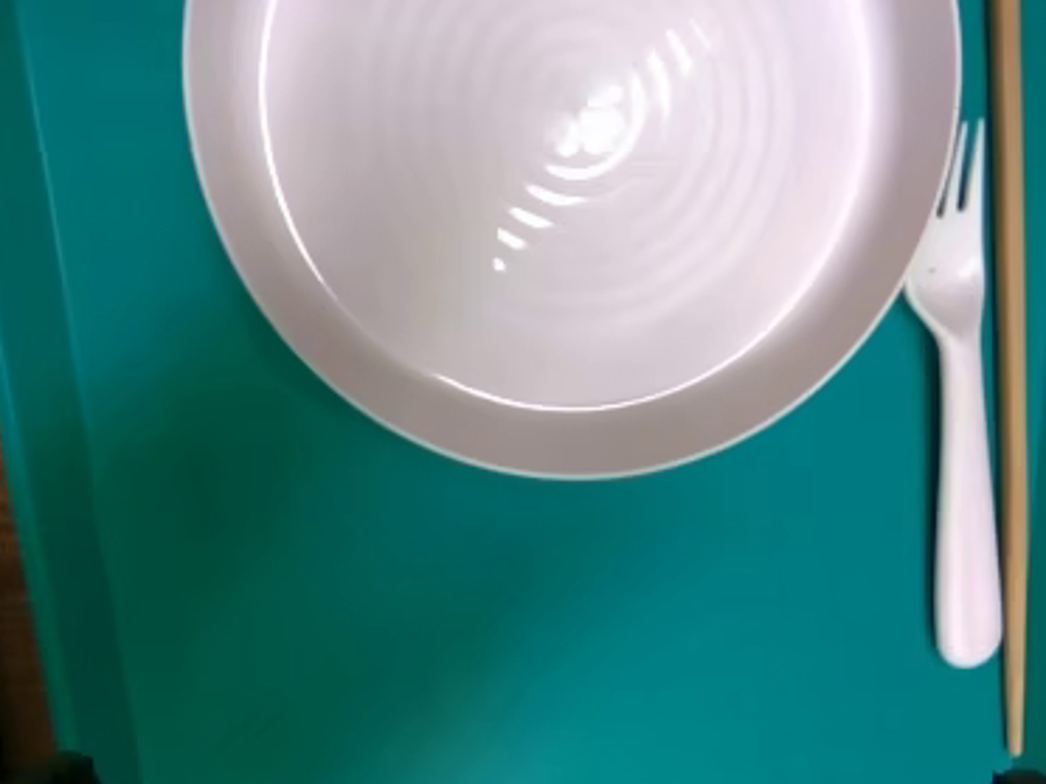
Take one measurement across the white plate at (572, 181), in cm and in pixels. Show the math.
Physical span ≈ 17.6 cm
Opposite edges: (217, 224), (923, 224)
Span in the image = 923 − 217 = 706 px
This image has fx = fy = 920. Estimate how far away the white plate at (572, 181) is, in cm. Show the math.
Distance from the camera = focal length × physical span / span in the image = 920 × 17.6 / 706 = 22.9 cm
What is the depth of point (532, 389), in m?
0.247
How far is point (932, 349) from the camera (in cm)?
26.1
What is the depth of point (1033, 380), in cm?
26.8
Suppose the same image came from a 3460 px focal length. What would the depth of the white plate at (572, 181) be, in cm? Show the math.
Distance from the camera = focal length × physical span / span in the image = 3460 × 17.6 / 706 = 86.3 cm
